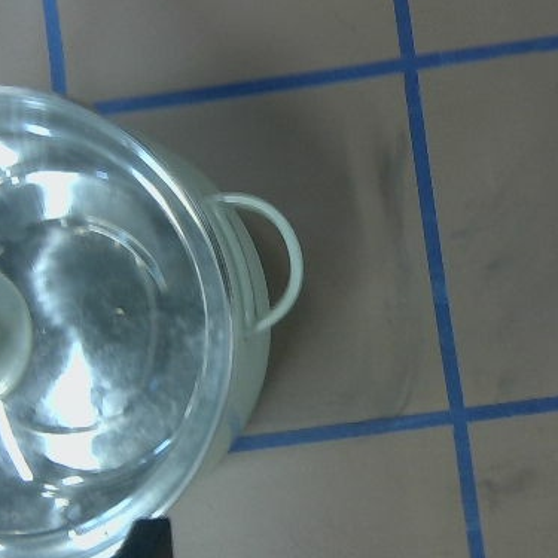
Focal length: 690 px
1. Determine whether the lid seen at (52, 432) is within 800mm of the end-effector fingertips.
A) No
B) Yes
B
